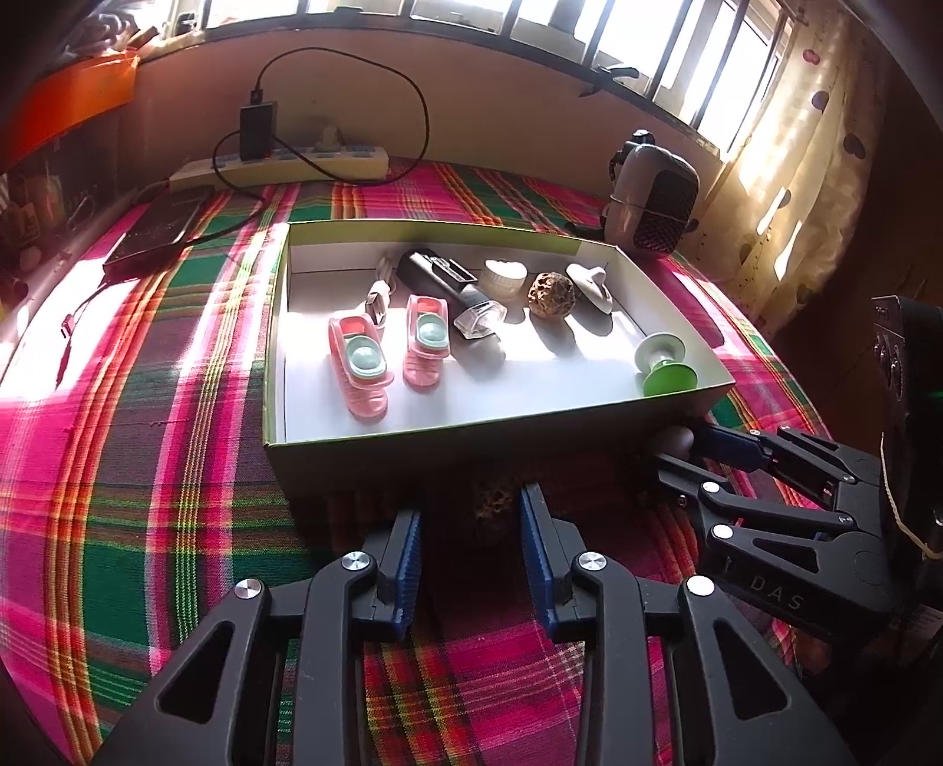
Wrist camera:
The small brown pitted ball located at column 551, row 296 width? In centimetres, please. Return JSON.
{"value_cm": 2.9}
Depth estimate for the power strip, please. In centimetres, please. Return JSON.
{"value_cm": 31.3}
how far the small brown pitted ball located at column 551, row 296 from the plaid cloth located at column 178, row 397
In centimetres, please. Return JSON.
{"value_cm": 20.4}
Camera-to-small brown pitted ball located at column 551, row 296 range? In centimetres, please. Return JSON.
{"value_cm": 20.3}
